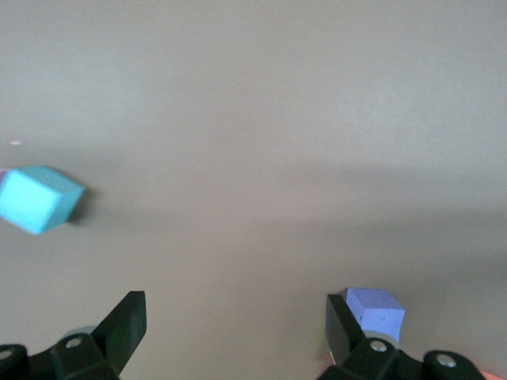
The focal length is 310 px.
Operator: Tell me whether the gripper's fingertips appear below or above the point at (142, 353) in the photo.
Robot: In the photo, the gripper's fingertips are above the point at (142, 353).
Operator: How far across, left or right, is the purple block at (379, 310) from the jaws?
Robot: From here, 0.180 m right.
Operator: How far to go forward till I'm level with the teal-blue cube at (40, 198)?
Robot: Approximately 0.197 m.
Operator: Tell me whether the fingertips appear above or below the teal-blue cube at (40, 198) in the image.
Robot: The fingertips appear below the teal-blue cube at (40, 198) in the image.
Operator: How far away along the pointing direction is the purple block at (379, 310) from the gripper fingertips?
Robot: 0.249 m more.
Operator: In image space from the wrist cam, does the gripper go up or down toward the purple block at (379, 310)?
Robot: Down, as the camera sees it.
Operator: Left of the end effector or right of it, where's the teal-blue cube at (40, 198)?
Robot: The teal-blue cube at (40, 198)? left.
